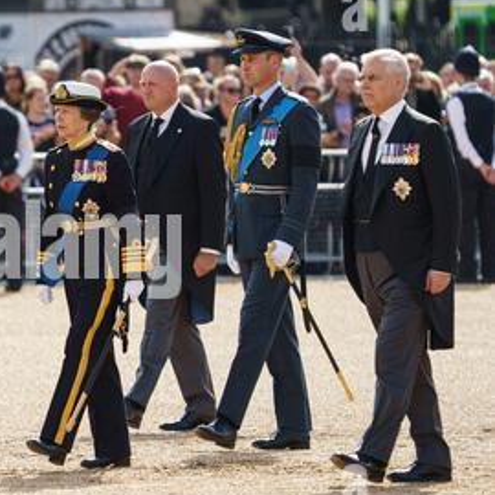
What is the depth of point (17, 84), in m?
22.55
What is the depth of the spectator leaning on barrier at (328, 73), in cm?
2398.4
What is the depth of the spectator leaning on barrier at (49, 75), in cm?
2439.1
